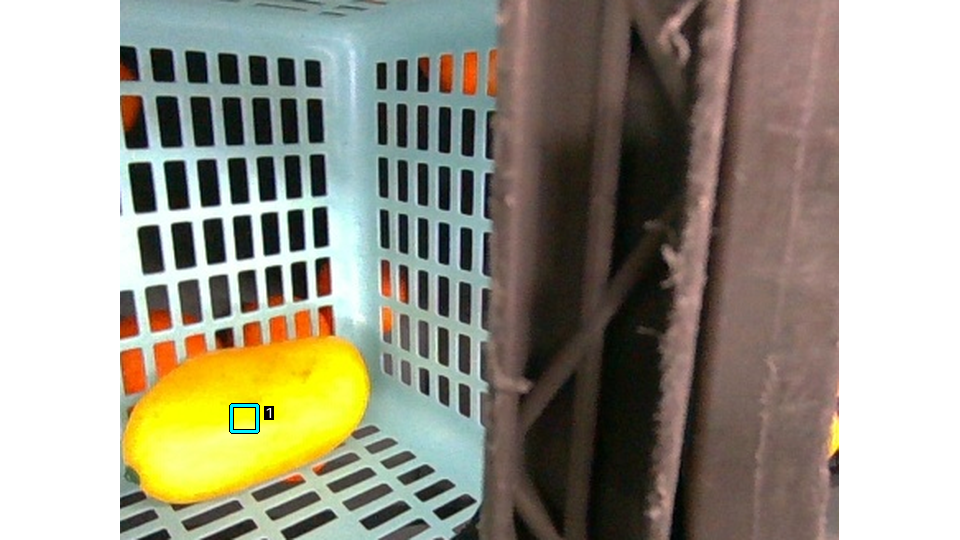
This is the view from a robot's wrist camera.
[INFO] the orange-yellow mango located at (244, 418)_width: 5.8 cm
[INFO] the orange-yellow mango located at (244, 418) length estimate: 10.1 cm
